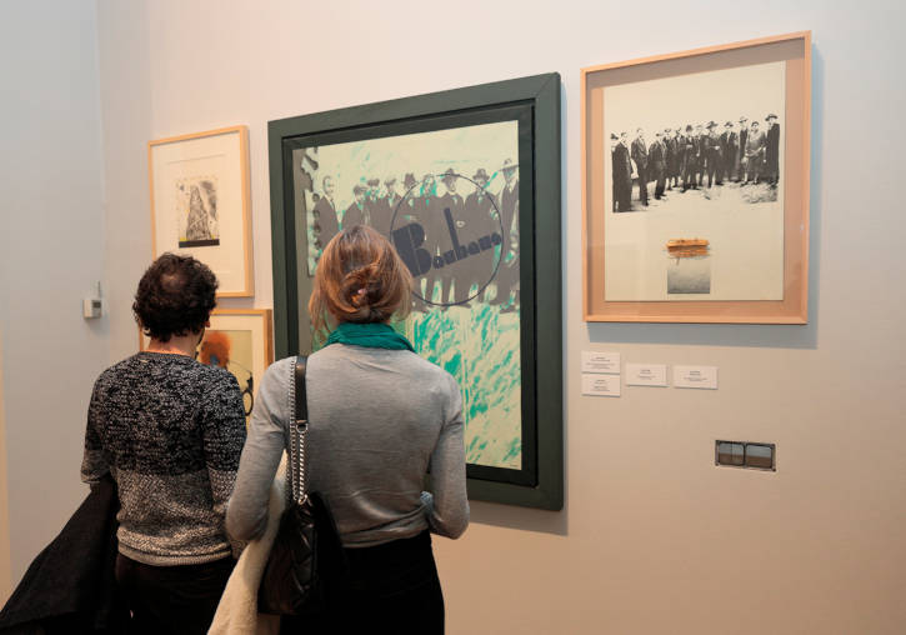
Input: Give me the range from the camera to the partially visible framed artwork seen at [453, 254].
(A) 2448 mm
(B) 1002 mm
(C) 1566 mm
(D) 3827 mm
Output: A
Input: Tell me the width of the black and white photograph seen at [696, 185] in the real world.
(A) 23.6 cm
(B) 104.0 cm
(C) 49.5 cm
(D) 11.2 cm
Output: C
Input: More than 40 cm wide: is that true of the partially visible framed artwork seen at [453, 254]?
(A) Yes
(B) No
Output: A
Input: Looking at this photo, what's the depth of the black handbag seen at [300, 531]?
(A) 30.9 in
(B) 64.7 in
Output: B
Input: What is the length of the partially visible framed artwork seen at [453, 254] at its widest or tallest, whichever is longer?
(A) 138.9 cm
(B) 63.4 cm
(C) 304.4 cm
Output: A
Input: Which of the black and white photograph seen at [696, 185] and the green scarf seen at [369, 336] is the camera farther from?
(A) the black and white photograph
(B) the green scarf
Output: A
